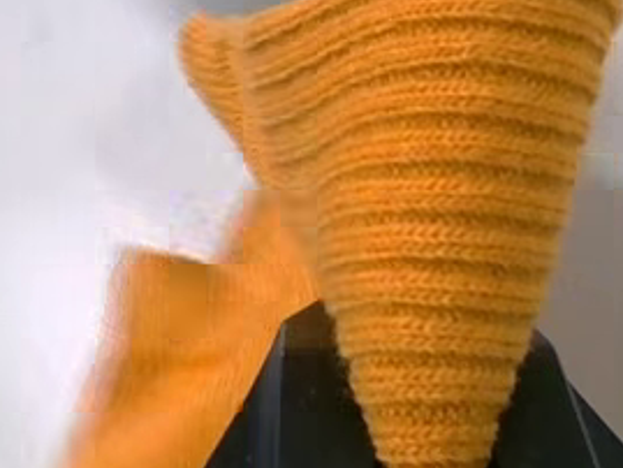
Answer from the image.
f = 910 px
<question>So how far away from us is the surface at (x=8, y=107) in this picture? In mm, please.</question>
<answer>234mm</answer>
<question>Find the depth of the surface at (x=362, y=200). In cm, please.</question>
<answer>7cm</answer>
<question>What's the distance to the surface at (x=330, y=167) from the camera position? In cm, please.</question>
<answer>7cm</answer>
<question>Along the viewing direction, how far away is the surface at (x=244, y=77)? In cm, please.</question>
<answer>8cm</answer>
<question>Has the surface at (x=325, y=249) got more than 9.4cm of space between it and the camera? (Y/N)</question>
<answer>N</answer>
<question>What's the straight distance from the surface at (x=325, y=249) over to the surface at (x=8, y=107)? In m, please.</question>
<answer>0.18m</answer>
